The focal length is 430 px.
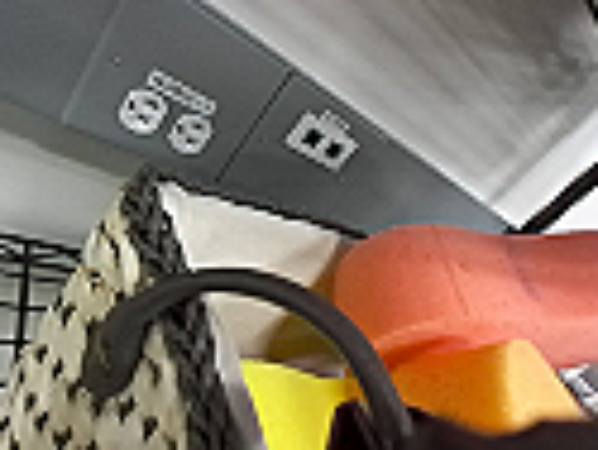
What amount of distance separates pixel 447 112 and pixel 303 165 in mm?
200

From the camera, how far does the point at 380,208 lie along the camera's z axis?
48.5cm

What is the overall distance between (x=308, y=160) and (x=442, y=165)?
0.22 metres

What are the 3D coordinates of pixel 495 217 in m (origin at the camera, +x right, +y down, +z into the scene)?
(0.265, -0.009, 0.583)

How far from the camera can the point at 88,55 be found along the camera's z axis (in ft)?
0.93

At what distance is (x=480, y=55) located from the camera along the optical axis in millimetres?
457

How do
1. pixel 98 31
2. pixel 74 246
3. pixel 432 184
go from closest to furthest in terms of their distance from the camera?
pixel 98 31 → pixel 74 246 → pixel 432 184

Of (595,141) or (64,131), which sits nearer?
(64,131)

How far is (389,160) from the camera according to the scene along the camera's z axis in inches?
17.32

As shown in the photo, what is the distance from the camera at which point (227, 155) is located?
36.8 centimetres

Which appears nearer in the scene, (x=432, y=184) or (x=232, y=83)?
(x=232, y=83)

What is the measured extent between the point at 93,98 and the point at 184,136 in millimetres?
70

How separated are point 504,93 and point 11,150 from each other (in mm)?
503

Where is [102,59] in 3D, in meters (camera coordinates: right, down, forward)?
(-0.132, -0.111, 0.289)

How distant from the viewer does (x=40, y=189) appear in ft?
1.20

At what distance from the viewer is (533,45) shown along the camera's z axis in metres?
0.47

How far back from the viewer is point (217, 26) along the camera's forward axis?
30.3 centimetres
